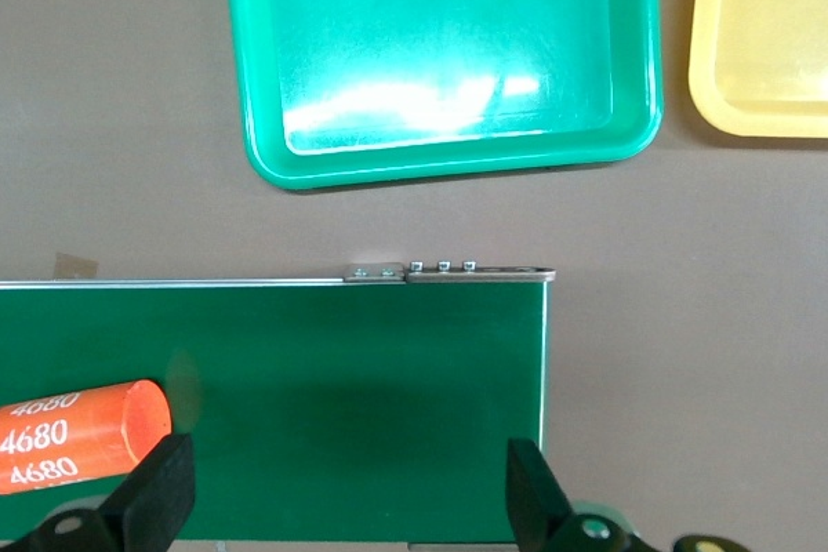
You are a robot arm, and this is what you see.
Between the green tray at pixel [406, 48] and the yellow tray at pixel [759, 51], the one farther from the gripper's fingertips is the yellow tray.
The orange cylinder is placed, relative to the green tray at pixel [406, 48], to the left in this shot.
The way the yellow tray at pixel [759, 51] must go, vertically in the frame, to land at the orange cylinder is down.
